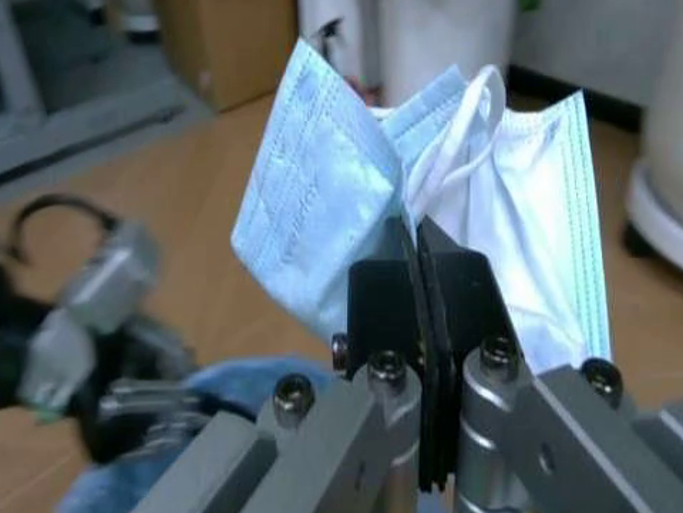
Q1. How far back from the lens is point [490, 7]?
Options: 0.498 m | 0.227 m | 1.094 m
A1. 1.094 m

Q2. Tell me the distance between the camera and point [226, 99].
Options: 1.553 m | 2.310 m
A2. 1.553 m

Q3. Let me know how far beyond point [22, 429] point [404, 49] sits along the viewing direction.
Options: 0.062 m | 0.223 m | 0.425 m | 0.117 m
A3. 0.425 m

Q4. What's the depth to point [611, 207]?
Options: 1.053 m | 2.101 m
A4. 1.053 m

Q5. distance from camera to point [137, 73]?
Options: 1.148 m | 1.742 m
A5. 1.742 m

Q6. I'd like the distance from the camera to point [656, 191].
Options: 0.329 m | 0.869 m | 0.534 m
A6. 0.869 m

